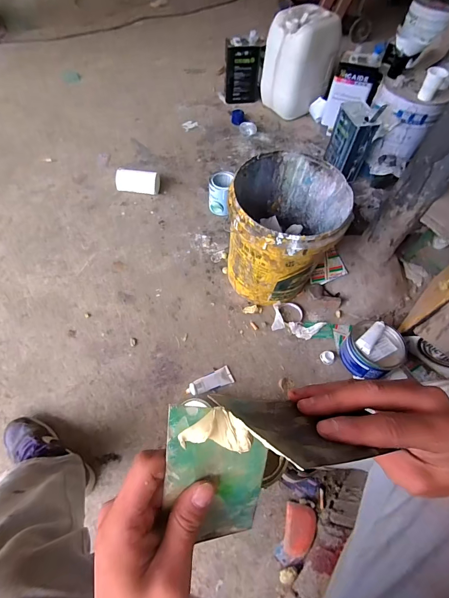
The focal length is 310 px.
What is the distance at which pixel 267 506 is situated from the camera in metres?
0.745

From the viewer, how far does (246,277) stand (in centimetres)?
90.3

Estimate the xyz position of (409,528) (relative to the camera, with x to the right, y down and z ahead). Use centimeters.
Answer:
(23.1, 28.6, 38.6)

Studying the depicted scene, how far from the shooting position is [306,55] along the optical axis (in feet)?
4.266

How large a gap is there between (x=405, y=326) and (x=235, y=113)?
1245 mm

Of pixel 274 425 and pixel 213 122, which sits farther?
pixel 213 122

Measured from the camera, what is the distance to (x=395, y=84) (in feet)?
3.723

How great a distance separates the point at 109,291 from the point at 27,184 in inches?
27.63

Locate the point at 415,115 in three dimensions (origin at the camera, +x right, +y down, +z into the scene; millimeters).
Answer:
(671, -646, 1082)

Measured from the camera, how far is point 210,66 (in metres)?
1.797

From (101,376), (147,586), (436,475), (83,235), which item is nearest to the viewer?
(147,586)

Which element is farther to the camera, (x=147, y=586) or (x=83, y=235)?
(x=83, y=235)

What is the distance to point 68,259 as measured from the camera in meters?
1.071

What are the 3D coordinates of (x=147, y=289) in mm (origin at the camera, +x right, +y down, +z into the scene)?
(-256, -33, 1021)

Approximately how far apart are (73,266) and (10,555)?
867 mm

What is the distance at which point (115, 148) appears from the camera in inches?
55.53

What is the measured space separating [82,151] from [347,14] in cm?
189.1

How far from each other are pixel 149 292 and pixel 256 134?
98.1 centimetres

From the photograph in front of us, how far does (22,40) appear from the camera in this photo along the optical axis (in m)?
1.911

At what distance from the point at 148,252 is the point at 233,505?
38.22 inches

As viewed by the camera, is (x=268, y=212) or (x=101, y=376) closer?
(x=101, y=376)

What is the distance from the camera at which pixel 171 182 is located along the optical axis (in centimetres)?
128.8

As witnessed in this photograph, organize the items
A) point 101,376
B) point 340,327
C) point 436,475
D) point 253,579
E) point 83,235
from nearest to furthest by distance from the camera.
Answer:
1. point 436,475
2. point 253,579
3. point 101,376
4. point 340,327
5. point 83,235
